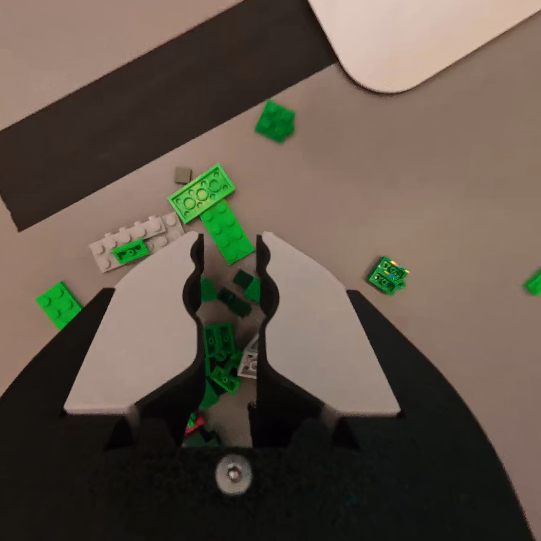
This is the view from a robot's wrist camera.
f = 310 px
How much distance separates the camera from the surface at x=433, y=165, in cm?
About 18 cm.
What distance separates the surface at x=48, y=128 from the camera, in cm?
The surface at x=48, y=128 sits about 14 cm away.
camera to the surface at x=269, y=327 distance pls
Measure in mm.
Roughly 83 mm from the viewpoint.
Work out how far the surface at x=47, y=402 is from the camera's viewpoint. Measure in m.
Roughly 0.06 m.
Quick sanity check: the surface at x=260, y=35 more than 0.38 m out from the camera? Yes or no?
No
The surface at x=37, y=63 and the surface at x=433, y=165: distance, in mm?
212 mm
